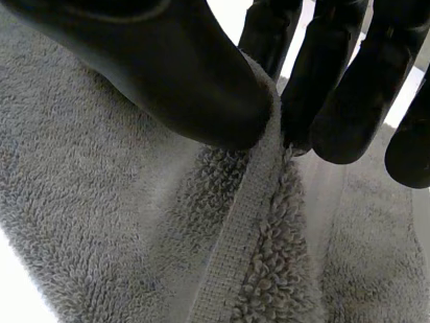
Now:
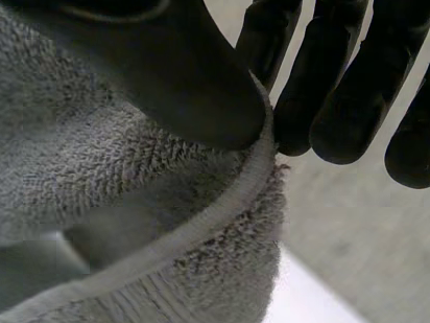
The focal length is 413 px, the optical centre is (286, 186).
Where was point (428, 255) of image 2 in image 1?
out of view
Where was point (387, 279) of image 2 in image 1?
out of view
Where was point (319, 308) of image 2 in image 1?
out of view
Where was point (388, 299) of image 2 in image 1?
out of view
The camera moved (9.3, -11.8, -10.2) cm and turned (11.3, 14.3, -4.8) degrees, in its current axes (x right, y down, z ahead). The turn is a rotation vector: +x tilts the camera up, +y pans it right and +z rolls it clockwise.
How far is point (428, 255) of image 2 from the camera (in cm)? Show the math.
In image 1: out of view, so can't triangulate
Estimated depth ~ 65.9 cm
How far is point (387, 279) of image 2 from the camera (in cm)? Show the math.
In image 1: out of view, so can't triangulate
Estimated depth ~ 69.0 cm
